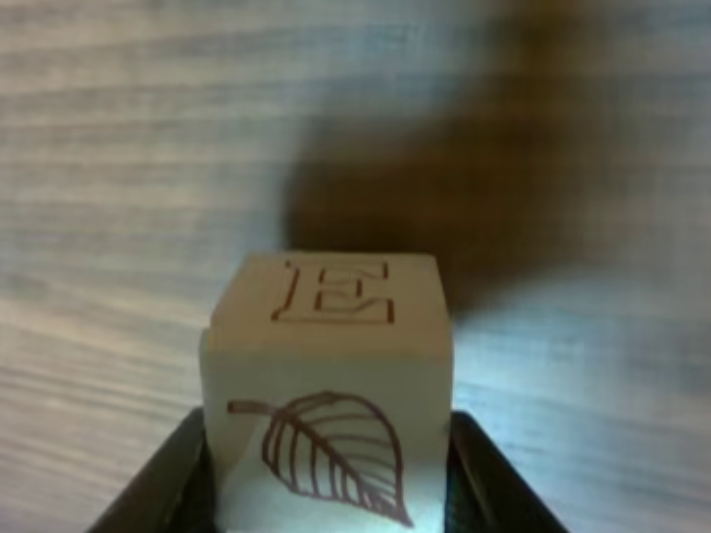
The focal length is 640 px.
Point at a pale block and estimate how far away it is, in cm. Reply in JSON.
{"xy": [326, 341], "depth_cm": 8.2}
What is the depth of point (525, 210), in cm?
9.9
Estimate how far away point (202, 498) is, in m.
0.078
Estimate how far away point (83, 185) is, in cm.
11.8
